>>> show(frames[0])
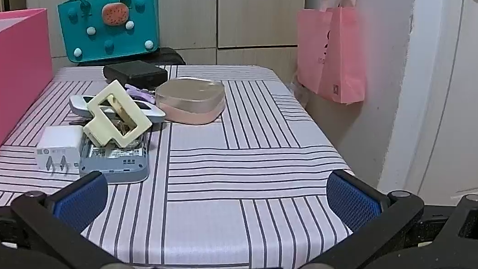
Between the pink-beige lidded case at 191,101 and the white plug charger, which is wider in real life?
The pink-beige lidded case.
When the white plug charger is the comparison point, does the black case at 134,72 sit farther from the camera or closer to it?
Farther.
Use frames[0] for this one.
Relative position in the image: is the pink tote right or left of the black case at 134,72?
Right.
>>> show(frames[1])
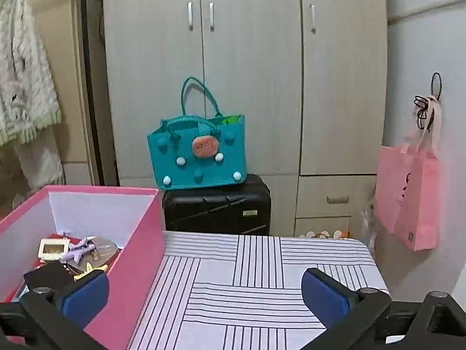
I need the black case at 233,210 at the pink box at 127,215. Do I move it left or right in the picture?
Left.
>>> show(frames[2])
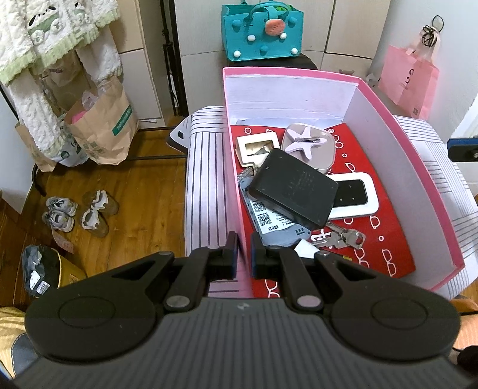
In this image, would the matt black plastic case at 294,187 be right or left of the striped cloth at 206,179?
Right.
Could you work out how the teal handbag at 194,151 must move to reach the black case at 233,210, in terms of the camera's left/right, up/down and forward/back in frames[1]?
Right by 12.5cm, then down by 18.4cm, then forward by 5.6cm.
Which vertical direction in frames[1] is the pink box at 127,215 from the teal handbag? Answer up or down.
Down.
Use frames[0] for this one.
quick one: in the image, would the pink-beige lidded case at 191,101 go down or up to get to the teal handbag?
Up.
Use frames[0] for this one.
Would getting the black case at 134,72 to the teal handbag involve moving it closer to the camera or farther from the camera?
Farther.
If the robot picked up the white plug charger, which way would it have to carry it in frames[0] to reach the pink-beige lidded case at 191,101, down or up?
Up.
